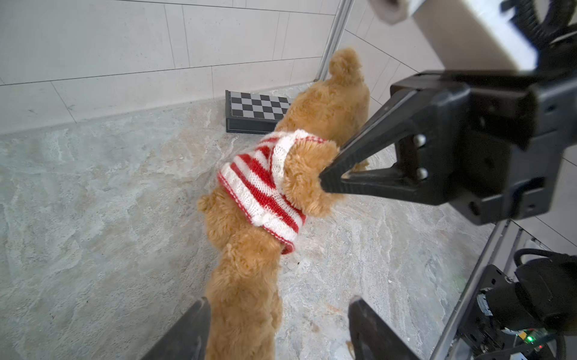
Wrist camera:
Moving straight along its axis, the tool tip reaches the level of the red-and-white striped sweater at (259, 184) after 3.2 in.
The left/right gap between the gripper fingers and the teddy bear at (224, 218) measures 1.7 in left.
Along the tool axis, the teddy bear at (224, 218) sits beyond the tool tip by 3.2 in.
The side-to-side move that centers the gripper on the red-and-white striped sweater at (259, 184) is 0.5 in left.
To line up on the red-and-white striped sweater at (259, 184), the camera view shows the gripper should go up.
